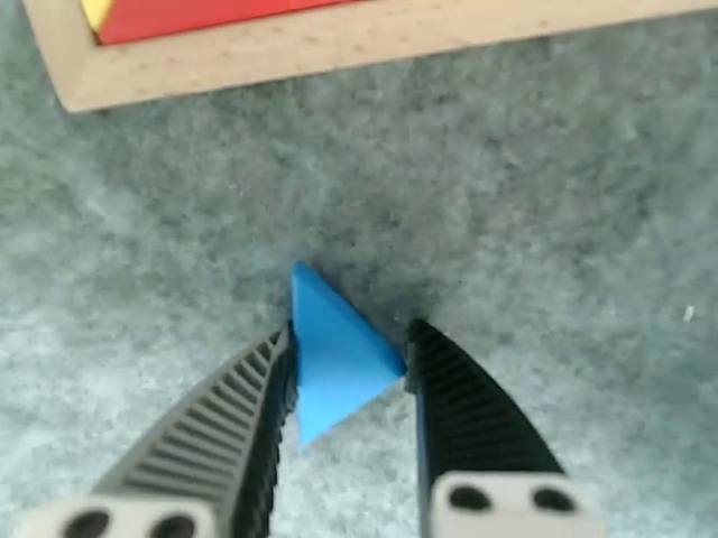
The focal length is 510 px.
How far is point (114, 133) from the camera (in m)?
0.098
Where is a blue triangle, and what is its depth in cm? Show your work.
Pixel: (336, 360)
Endpoints: (298, 354), (395, 349)
Size in the image = sqrt((395 - 298)**2 + (354 - 349)**2) = 97 px
True size ~ 2.2 cm
Depth = focal length * true size / size in the image = 510 * 2.2 / 97 = 11.6 cm
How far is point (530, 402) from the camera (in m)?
0.123
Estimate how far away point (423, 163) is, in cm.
9.7
